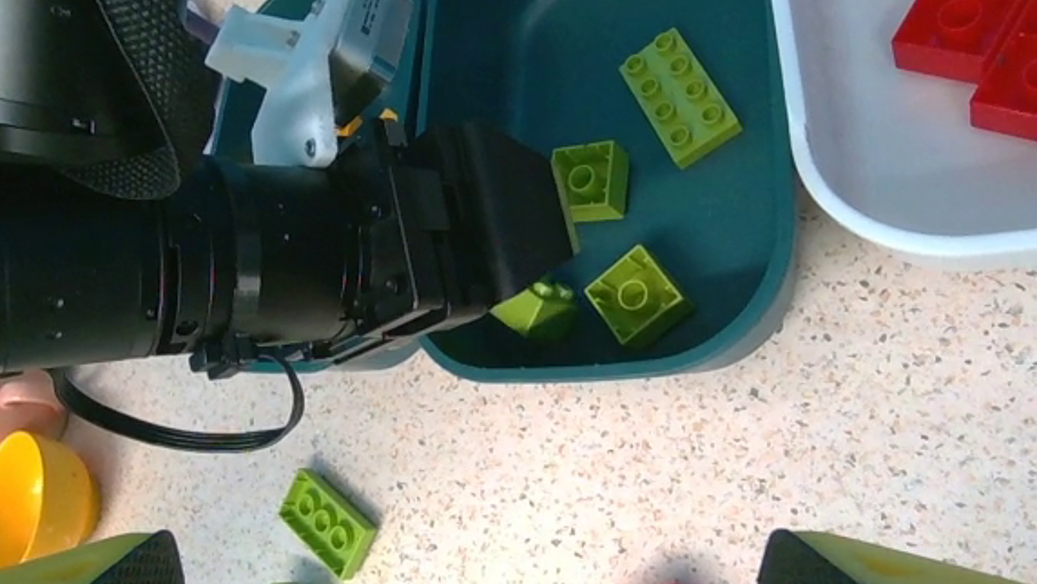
To grasp the long green lego @ (693, 120), what opening width is needed?
a: 31 millimetres
b: 14 millimetres
c: 3 millimetres
d: 7 millimetres
a
Compare the depth of the white tray and the long green lego @ (693, 120). Which is farther?
a: the long green lego
b: the white tray
a
Measure the straight-line distance from the long green lego @ (693, 120) to the white tray @ (938, 189).
a: 199 millimetres
b: 50 millimetres
c: 100 millimetres
c
